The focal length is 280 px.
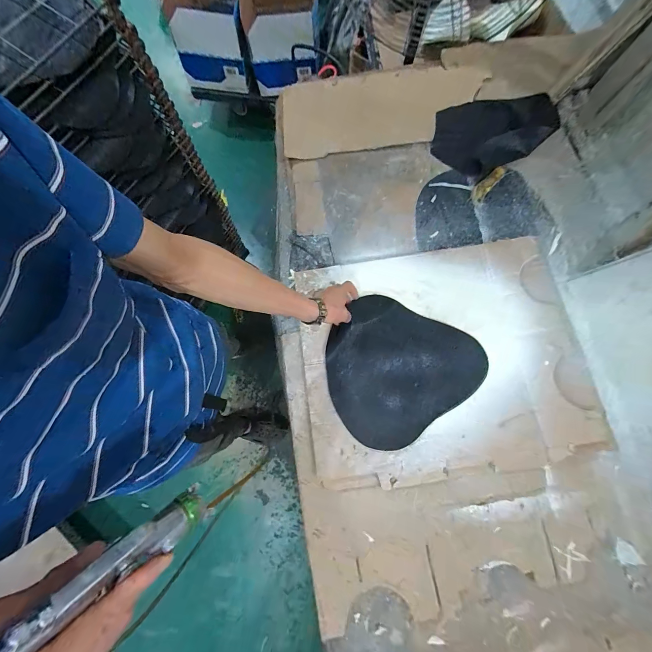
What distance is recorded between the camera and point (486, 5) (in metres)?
1.052

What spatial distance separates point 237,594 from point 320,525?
0.969 metres

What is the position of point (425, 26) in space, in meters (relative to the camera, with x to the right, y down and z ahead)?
(0.393, -1.182, 1.114)

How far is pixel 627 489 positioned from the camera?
621 millimetres

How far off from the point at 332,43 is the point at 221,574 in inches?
111.23

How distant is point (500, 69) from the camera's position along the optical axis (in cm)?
78.4

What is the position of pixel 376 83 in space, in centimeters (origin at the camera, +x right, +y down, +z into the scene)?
(15.0, -71.1, 83.0)

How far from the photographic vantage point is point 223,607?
1133 mm

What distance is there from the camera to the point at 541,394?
624 millimetres

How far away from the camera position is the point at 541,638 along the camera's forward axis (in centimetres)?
56.5

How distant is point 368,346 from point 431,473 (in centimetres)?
29.4

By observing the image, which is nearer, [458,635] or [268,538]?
[458,635]

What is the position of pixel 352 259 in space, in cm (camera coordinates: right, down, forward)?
(6.8, -17.1, 72.3)

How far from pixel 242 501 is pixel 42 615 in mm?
1255

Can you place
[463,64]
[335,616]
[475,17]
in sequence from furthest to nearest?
[475,17] → [463,64] → [335,616]

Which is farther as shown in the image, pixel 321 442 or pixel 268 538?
pixel 268 538

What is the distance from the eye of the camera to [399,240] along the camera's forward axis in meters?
0.728

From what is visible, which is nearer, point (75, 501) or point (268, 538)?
point (75, 501)

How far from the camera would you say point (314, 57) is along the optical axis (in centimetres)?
136.8

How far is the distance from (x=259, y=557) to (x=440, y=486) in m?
1.025

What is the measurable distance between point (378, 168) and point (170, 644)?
2095 millimetres

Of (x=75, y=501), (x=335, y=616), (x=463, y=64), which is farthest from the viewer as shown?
(x=463, y=64)

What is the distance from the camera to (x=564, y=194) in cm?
78.8
